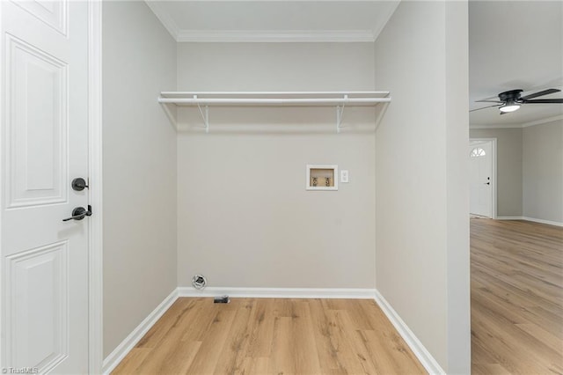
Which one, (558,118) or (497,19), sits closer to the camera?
(497,19)

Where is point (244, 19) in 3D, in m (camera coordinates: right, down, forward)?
(-0.33, -1.48, 2.12)

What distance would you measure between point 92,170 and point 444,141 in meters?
1.95

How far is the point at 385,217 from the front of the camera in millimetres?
2098

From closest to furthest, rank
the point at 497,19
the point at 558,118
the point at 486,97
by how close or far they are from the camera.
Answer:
the point at 497,19, the point at 486,97, the point at 558,118

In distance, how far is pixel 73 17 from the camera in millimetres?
1264

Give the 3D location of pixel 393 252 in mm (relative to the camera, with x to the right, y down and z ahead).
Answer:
(907, 523, 1943)

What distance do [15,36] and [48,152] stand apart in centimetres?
49

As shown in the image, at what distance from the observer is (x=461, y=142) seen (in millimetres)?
1286

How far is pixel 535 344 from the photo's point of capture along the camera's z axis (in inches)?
64.8

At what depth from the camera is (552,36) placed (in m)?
2.47

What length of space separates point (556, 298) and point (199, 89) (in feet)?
12.9

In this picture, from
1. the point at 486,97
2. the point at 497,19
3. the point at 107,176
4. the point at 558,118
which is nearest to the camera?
the point at 107,176

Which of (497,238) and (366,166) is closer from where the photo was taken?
(366,166)

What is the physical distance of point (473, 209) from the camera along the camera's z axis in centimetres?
718

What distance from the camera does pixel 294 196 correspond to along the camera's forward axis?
2.35m

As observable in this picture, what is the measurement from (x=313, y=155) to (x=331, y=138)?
0.77ft

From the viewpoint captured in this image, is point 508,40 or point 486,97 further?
point 486,97

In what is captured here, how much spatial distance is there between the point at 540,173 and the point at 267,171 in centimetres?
761

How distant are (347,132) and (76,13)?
6.77 ft

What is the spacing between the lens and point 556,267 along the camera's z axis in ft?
10.0

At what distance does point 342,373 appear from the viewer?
55.6 inches

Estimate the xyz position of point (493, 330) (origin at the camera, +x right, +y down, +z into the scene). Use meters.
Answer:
(1.58, 1.07, 1.79)
